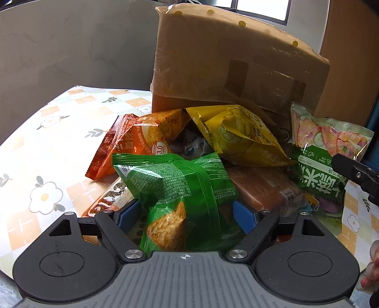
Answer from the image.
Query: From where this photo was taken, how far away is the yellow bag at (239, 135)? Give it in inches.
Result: about 6.7 inches
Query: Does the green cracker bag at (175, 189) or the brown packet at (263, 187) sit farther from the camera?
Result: the brown packet
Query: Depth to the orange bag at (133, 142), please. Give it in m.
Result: about 0.205 metres
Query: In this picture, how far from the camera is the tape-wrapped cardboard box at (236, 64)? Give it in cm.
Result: about 19.4 centimetres
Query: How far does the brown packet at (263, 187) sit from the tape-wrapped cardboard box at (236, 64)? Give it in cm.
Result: about 15.2 centimetres
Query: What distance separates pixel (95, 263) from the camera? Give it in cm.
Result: about 5.0 centimetres
